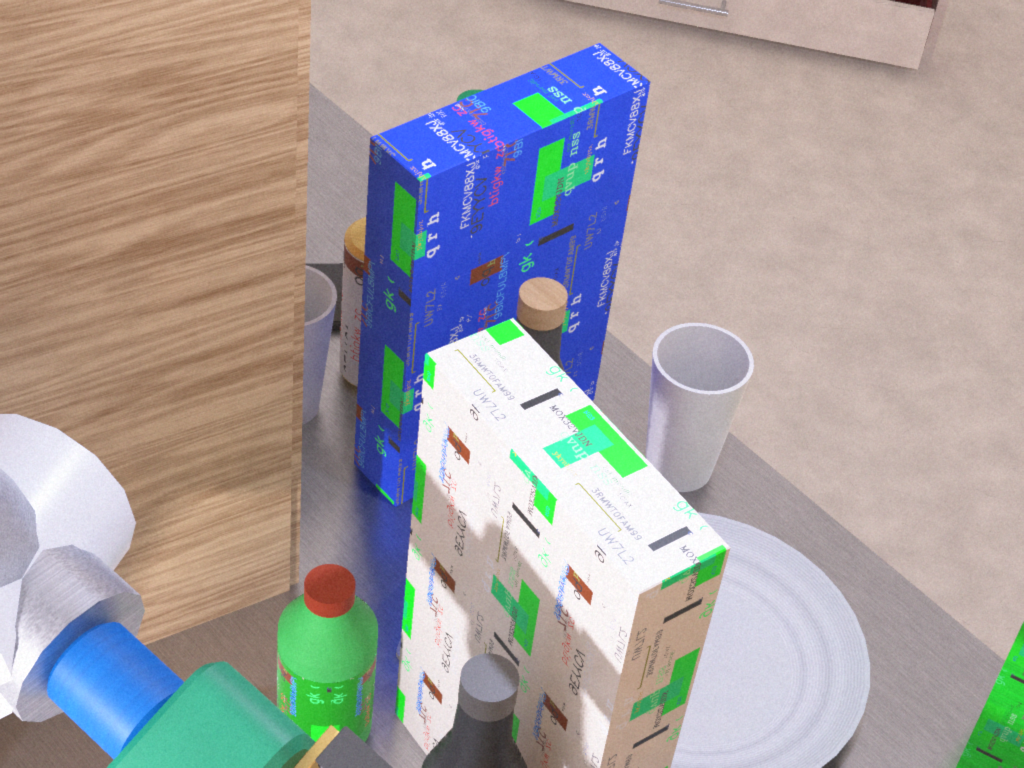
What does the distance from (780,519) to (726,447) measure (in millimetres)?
76

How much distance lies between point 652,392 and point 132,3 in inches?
21.39

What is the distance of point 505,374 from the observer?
3.185ft

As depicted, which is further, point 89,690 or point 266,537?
point 266,537

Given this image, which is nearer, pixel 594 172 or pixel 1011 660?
pixel 1011 660

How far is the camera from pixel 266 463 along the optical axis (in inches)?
45.83

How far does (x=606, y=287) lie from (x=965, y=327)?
1430mm

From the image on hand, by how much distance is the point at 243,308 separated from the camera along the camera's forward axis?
1.062m

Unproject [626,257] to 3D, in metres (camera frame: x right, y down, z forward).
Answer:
(0.163, -0.181, 2.682)

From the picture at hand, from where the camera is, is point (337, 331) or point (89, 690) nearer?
point (89, 690)

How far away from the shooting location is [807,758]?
118.8 cm

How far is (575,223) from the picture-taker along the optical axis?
125.6cm

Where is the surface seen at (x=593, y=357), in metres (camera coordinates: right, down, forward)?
(0.060, -0.019, 1.380)

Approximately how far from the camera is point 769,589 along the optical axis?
129.4 centimetres

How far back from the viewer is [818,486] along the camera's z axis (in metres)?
2.401

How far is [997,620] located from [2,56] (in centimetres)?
168.5

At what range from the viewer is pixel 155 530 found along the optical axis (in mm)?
1152
